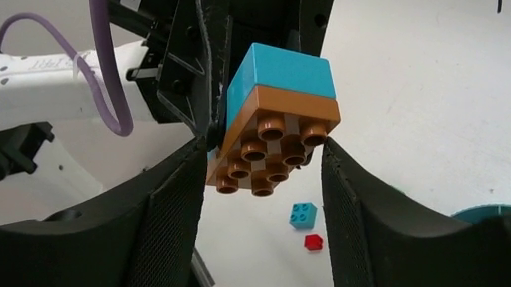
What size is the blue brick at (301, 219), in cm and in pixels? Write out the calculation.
True span ≈ 3.7 cm
Edges: (301, 228), (303, 203)
Span in the image = √((303 − 301)² + (228 − 203)²) = 25 px
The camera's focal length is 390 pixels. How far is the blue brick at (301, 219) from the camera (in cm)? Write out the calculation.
Distance = focal length × true span / span in the image = 390 × 3.7 / 25 = 57.7 cm
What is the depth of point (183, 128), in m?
0.98
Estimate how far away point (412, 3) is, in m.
0.78
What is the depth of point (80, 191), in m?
0.49
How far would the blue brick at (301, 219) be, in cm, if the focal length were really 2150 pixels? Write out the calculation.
Distance = focal length × true span / span in the image = 2150 × 3.7 / 25 = 318.2 cm
